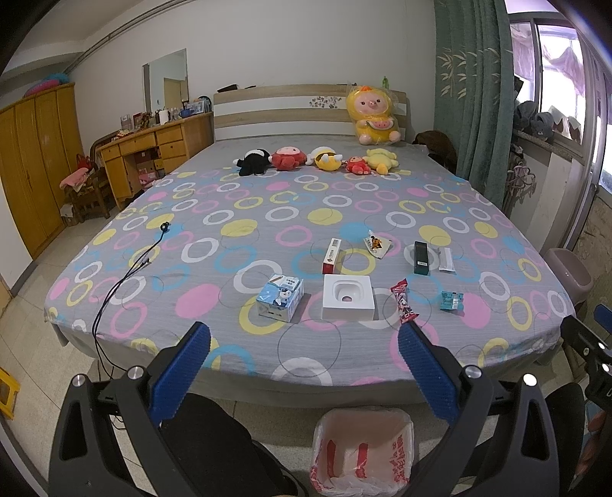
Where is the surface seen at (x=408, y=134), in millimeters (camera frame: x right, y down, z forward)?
(993, -1153, 1843)

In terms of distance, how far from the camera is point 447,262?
52.4cm

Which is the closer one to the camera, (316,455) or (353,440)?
(316,455)

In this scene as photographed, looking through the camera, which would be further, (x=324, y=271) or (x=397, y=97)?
(x=397, y=97)

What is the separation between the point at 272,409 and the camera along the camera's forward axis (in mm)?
655

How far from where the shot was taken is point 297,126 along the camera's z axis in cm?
186.5

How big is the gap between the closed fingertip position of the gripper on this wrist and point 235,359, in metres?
0.295

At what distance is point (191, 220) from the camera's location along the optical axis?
73.9 cm

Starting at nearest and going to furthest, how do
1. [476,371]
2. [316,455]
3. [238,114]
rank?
1. [476,371]
2. [316,455]
3. [238,114]

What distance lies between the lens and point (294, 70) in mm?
1607

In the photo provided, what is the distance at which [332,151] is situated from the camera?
108.2 centimetres

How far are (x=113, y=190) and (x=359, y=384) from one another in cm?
270.8

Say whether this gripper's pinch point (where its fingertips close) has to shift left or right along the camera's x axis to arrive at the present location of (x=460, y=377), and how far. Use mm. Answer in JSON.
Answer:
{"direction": "right", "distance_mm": 59}

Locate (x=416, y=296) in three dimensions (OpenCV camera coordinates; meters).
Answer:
(0.242, 0.085, 0.457)

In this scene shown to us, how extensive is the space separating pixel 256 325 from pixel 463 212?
85.7cm

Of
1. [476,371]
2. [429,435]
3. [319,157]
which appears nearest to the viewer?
[476,371]

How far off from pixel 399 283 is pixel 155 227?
0.791 m

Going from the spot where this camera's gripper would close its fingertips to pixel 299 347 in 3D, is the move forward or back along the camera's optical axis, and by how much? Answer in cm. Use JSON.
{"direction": "forward", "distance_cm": 24.6}

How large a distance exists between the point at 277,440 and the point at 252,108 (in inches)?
90.65

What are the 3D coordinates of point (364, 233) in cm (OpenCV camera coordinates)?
(17.4, -6.8, 65.4)

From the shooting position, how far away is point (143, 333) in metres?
0.379

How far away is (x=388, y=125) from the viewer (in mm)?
1513

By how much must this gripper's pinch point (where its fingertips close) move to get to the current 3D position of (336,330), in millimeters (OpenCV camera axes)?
(59, 96, 270)

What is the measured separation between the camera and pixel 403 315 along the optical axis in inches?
15.56

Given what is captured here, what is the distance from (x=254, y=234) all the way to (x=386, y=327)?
43.7 centimetres

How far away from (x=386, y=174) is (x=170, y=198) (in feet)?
3.412

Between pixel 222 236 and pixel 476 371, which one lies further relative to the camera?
pixel 222 236
